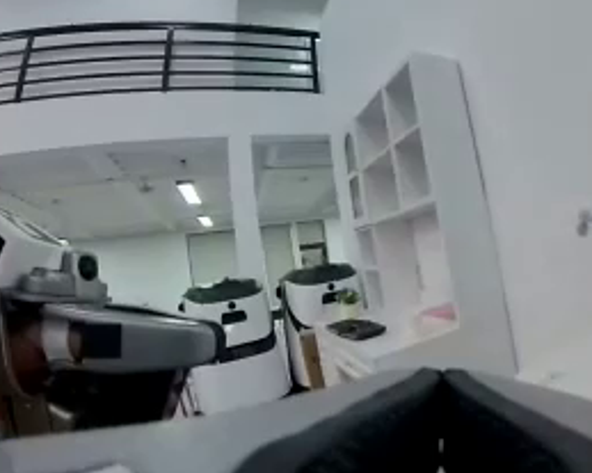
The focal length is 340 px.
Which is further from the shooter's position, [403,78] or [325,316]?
[325,316]

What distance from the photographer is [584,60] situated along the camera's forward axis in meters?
0.752

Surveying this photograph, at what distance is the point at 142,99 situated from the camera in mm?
3520

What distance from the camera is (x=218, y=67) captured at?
12.387ft

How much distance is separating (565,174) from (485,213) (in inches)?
18.85

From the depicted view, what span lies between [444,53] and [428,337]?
1.417 m

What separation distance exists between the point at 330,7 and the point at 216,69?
1413 mm

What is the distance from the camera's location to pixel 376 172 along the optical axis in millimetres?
2030

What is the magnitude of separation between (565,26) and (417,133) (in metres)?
0.799

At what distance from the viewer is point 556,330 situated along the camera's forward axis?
1.061m

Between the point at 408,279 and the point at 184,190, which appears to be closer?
the point at 408,279

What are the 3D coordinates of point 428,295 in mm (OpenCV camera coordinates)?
(757, 368, 1949)

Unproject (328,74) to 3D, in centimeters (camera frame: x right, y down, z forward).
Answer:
(26.0, -174.8, 359.7)

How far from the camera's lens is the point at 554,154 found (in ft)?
3.137

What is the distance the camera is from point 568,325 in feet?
3.291

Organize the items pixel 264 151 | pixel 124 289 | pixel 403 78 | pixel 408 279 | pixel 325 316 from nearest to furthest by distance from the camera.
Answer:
pixel 403 78
pixel 408 279
pixel 325 316
pixel 264 151
pixel 124 289

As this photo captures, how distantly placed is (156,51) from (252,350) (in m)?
3.213

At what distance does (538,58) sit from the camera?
3.106 ft

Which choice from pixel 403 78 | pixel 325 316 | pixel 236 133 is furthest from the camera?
pixel 236 133

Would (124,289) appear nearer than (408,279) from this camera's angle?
No

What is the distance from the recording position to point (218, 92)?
3.642 metres

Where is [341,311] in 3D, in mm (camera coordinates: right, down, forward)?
(264, 466, 2155)

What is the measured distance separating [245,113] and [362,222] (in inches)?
83.06
